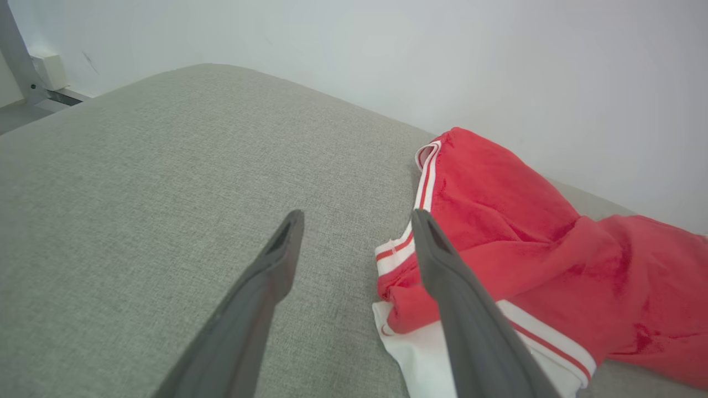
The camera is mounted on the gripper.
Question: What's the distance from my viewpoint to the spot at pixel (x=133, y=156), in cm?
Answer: 21.1 cm

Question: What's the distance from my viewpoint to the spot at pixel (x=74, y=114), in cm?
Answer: 23.9 cm

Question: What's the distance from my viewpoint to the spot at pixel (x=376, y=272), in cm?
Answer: 18.8 cm

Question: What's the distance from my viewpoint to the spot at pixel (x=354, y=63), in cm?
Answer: 52.2 cm

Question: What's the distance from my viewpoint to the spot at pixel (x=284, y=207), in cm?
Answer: 20.7 cm

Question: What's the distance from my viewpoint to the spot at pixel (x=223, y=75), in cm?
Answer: 37.0 cm

